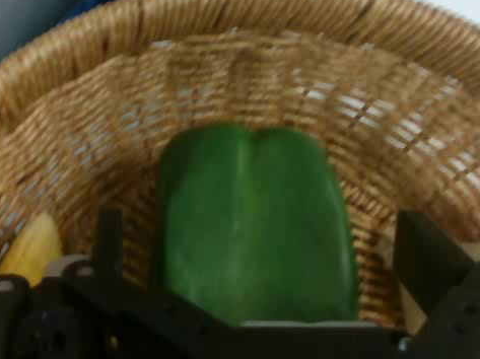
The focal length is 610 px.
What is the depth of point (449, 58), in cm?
20.6
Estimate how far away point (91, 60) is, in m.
0.206
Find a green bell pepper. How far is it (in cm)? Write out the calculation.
Location: (257, 221)
Edge pixels: (160, 227), (348, 220)
Apparent size = √((348 - 160)² + (227 - 220)²) = 188 px
Actual size ≈ 5.7 cm
Distance = focal length × actual size / apparent size = 610 × 5.7 / 188 = 18.5 cm
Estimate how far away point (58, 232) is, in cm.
22.2
